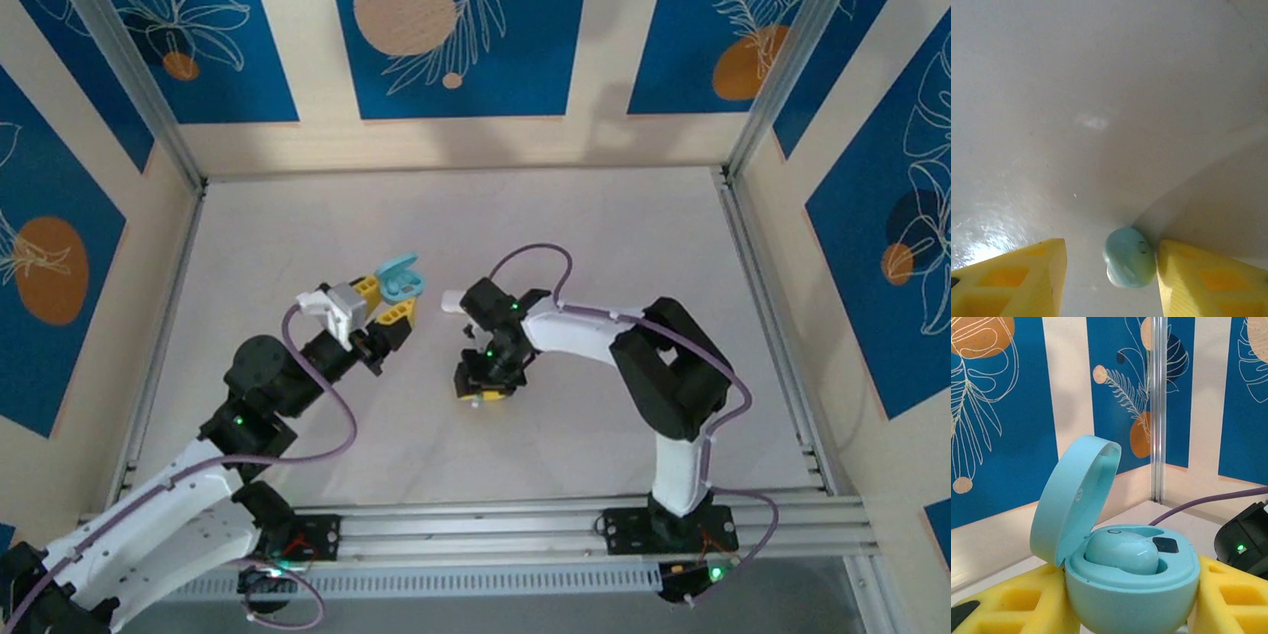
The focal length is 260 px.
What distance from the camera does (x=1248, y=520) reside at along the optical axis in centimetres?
23.1

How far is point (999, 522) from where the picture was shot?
0.632m

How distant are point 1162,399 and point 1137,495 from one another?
351 millimetres

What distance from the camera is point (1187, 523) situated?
0.772 meters

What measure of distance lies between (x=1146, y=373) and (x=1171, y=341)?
125 millimetres

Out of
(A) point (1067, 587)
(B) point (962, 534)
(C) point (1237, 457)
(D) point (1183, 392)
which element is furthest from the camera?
(D) point (1183, 392)

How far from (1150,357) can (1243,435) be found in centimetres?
39.7

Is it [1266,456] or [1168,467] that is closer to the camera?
[1266,456]

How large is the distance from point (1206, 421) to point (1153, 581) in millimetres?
812

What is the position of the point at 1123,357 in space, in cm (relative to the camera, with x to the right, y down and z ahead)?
(4.3, -35.6, 78.0)

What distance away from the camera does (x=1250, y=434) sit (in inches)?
27.61

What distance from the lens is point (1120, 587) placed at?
2.41 inches

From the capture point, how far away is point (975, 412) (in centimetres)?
55.3

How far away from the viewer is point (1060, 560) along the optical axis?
75 millimetres

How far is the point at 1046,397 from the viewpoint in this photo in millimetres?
645

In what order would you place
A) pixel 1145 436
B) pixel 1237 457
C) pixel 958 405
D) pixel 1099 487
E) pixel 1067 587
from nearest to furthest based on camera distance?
pixel 1067 587 → pixel 1099 487 → pixel 958 405 → pixel 1237 457 → pixel 1145 436

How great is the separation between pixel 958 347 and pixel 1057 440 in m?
0.281

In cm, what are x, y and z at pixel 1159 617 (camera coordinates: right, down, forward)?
(1.3, 3.6, 6.4)

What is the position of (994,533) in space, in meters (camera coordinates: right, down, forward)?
(-0.269, 0.136, 0.631)

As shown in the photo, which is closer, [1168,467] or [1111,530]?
[1111,530]

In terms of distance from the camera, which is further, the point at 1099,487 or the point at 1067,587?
the point at 1099,487

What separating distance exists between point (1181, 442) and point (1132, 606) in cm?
87.0

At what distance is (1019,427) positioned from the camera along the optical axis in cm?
61.7
